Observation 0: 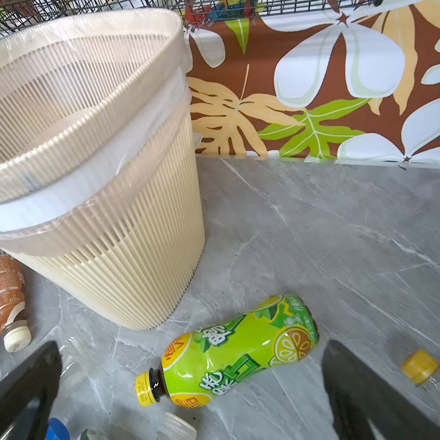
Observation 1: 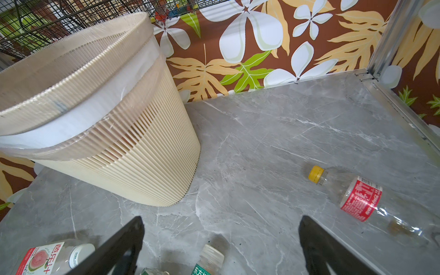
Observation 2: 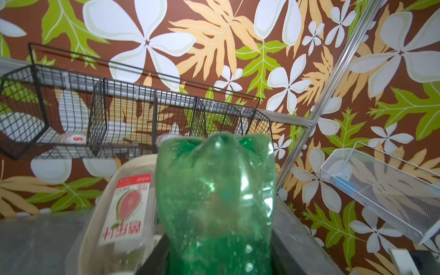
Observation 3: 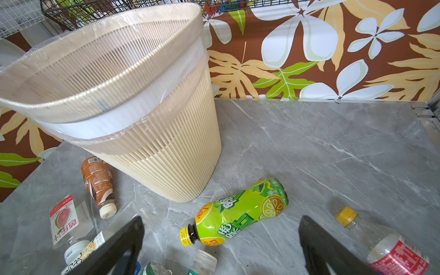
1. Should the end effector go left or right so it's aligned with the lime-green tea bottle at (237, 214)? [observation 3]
right
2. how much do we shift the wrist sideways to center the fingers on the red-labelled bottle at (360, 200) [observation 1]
right: 21 cm
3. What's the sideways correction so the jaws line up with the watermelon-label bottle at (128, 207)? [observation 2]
left: 13 cm
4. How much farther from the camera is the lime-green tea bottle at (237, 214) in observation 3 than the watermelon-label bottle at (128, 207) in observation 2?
5 cm
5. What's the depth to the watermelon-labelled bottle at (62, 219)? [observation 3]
35 cm
